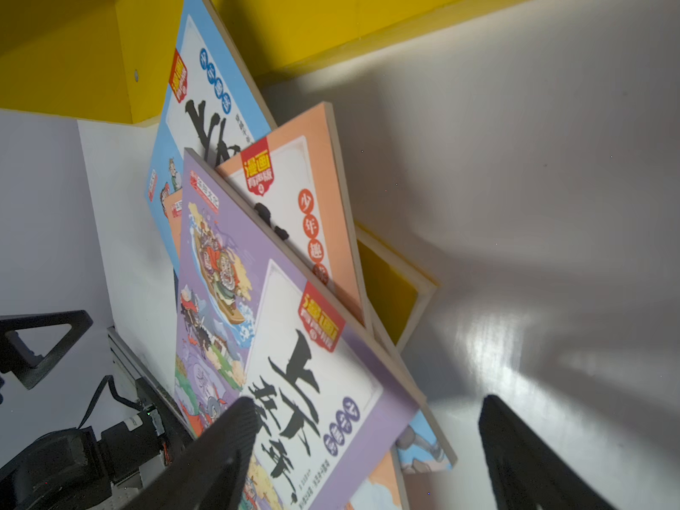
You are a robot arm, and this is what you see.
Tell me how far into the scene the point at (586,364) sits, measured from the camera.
87 millimeters
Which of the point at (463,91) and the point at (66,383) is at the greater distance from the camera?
the point at (66,383)
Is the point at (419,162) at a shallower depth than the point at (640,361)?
no
